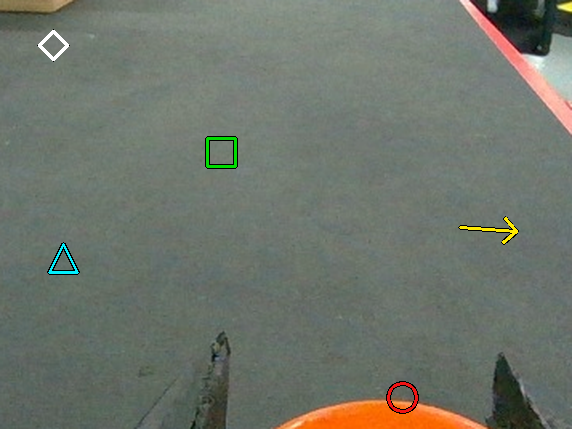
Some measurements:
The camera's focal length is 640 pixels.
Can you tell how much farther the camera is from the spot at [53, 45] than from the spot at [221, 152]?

312 mm

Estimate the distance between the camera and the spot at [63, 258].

502 mm

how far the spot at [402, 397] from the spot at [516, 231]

237 mm

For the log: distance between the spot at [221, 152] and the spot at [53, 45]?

471 mm

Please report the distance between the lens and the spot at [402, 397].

389 mm

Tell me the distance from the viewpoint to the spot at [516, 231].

562 mm

